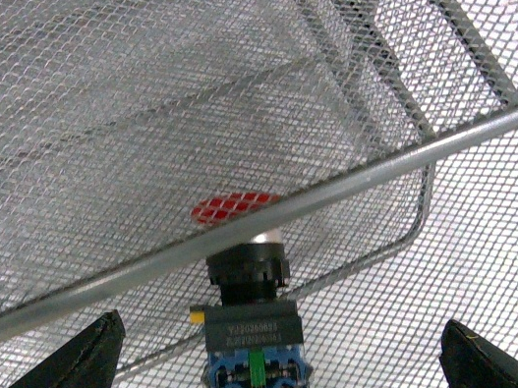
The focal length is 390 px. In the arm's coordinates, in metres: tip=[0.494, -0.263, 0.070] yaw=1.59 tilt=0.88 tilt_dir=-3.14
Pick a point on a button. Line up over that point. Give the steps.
Button: at (256, 360)
Going straight down, the gripper lands at: (263, 330)
Gap right in the image ≈ -0.003 m
Gap up in the image ≈ -0.010 m
Image right, in the arm's axes = (cos(yaw), sin(yaw)) = (cos(1.59), sin(1.59)) = (-0.019, 1.000)
Image up, in the arm's axes = (-sin(yaw), cos(yaw)) = (-1.000, -0.019)
Move = gap right × image right + gap up × image up = -0.003 × (-0.019, 1.000) + (-0.010) × (-1.000, -0.019) = (0.010, -0.003) m
New position = tip + move = (0.494, -0.263) + (0.010, -0.003) = (0.504, -0.266) m
Length of the move = √(0.010² + (-0.003)²) = 0.010 m
Already lined up (within 0.02 m)? 0.010 < 0.02, so yes
